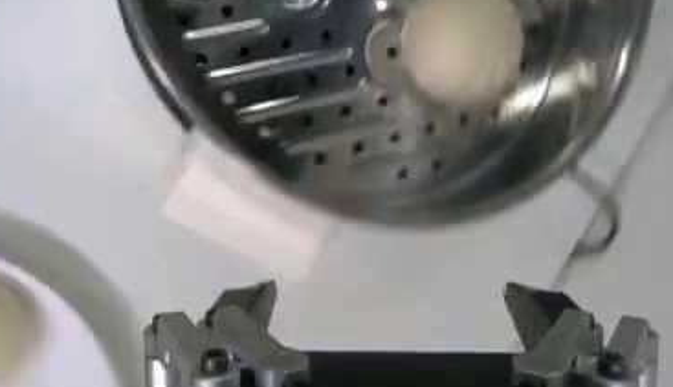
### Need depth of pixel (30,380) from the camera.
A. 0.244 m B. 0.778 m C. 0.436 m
C. 0.436 m

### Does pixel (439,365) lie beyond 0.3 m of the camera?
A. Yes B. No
B. No

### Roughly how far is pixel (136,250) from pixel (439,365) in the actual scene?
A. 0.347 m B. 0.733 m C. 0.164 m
A. 0.347 m

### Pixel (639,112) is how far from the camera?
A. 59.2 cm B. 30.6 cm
A. 59.2 cm

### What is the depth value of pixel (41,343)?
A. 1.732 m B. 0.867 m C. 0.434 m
C. 0.434 m

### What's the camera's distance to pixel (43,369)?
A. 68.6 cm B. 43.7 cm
B. 43.7 cm

